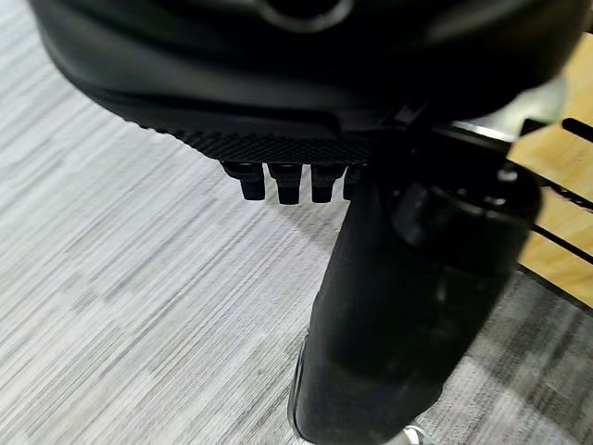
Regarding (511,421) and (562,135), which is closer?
(562,135)

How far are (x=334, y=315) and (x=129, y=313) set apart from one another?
0.75 metres

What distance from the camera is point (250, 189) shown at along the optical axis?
0.15 meters

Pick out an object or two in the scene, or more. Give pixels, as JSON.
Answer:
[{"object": "floor", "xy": [120, 277]}]

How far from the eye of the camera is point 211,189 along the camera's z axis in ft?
2.52

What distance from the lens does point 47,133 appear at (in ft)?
3.20

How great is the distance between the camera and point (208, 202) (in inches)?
29.66

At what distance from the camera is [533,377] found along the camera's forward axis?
0.51 metres

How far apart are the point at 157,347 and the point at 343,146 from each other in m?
0.70

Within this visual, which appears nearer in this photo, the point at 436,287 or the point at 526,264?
the point at 436,287

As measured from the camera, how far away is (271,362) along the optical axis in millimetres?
574

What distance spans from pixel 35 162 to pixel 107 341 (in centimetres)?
71.6

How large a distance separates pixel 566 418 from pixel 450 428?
0.20 m

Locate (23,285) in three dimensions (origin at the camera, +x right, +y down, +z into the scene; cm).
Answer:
(-75.5, 13.3, 73.6)

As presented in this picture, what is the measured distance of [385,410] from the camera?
7.4cm

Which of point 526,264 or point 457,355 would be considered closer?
point 457,355

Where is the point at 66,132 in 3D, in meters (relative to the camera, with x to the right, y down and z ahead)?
(-0.835, -0.353, 0.962)

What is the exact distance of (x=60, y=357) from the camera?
64.2 cm
